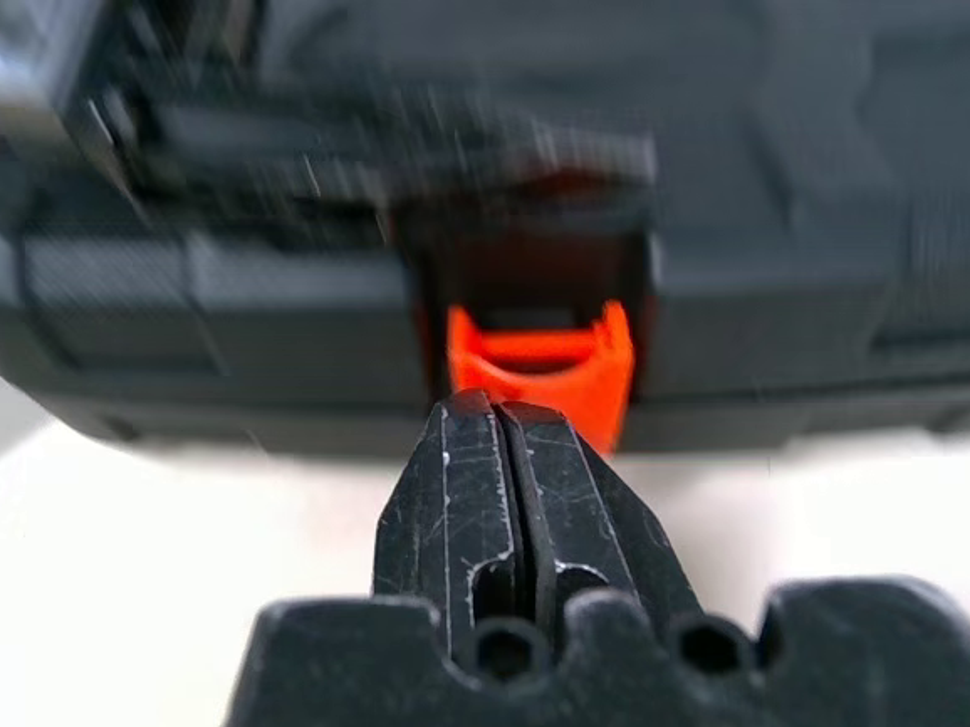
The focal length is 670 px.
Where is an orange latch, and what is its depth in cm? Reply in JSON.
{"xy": [542, 360], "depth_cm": 11.9}
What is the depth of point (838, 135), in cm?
11.3
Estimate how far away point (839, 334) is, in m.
0.110
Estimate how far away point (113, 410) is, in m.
0.134
